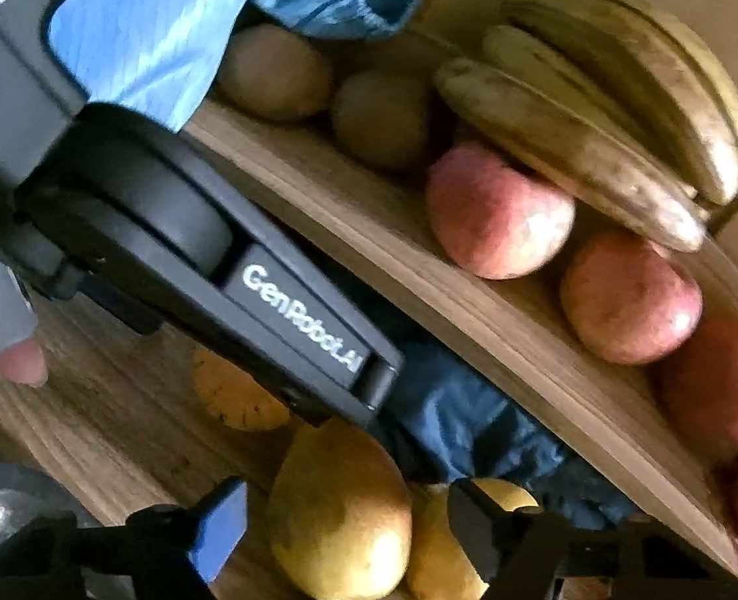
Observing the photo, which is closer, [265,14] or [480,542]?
[480,542]

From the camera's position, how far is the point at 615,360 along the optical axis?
201 millimetres

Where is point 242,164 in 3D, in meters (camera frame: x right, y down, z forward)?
(-0.057, -0.063, 0.214)

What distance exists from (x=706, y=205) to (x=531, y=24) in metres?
0.12

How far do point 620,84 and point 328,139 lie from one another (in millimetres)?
147

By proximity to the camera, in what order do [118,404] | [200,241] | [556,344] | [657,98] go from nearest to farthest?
[200,241] → [657,98] → [118,404] → [556,344]

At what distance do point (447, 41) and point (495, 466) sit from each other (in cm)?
21.7

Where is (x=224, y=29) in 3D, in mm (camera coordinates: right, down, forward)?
(-64, -127, 195)

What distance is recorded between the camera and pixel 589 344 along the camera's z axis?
0.21 meters

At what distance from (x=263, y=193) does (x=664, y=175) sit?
6.63 inches

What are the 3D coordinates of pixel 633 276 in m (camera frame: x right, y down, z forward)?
(0.111, -0.013, 0.186)

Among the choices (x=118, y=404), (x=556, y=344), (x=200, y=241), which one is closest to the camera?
(x=200, y=241)

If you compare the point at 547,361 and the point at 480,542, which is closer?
the point at 480,542

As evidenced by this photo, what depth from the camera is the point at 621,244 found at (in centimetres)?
19.4

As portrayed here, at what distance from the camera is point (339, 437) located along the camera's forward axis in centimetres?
16.7

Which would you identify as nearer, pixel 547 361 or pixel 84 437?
pixel 84 437

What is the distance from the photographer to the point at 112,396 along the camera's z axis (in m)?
0.18

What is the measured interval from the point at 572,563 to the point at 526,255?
0.450 feet

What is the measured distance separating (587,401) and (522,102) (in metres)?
0.13

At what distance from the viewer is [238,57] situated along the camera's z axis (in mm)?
221

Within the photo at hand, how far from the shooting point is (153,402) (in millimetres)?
190

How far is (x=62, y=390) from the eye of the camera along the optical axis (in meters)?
0.17

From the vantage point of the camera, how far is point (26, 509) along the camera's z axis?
0.13m
